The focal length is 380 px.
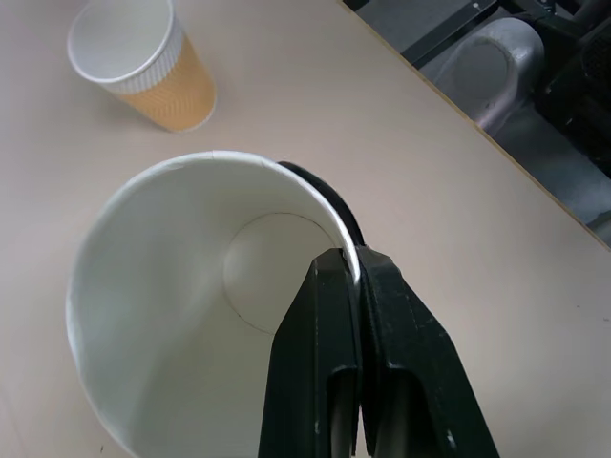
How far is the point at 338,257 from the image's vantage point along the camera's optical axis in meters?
0.083

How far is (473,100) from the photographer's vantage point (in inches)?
16.17

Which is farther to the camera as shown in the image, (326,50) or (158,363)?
(326,50)

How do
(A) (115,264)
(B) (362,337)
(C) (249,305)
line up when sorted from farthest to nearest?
(C) (249,305)
(A) (115,264)
(B) (362,337)

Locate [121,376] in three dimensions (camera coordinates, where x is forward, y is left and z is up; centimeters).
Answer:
(9.6, 4.7, -3.8)

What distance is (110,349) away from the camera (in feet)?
0.315

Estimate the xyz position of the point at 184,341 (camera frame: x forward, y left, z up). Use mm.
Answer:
(130, 42, -38)

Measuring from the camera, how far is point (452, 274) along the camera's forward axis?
247 millimetres

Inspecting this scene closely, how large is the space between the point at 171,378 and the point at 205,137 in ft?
0.742

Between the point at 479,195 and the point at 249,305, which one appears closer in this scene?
the point at 249,305

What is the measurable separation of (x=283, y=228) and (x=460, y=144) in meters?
0.173

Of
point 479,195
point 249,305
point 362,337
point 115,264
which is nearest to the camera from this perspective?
point 362,337

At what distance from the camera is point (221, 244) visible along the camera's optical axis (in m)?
0.153

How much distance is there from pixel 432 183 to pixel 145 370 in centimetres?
21.9

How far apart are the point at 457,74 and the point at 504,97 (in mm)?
55

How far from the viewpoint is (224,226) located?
0.147 m

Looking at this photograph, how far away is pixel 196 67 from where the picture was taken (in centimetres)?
26.4

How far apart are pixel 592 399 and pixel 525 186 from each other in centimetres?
13.6

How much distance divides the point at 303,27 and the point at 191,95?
0.360ft

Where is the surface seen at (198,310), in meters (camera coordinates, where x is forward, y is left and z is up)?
(0.144, 0.041, -0.031)

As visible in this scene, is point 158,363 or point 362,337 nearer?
point 362,337

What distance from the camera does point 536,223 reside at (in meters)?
0.247

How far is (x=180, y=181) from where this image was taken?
8.9 centimetres
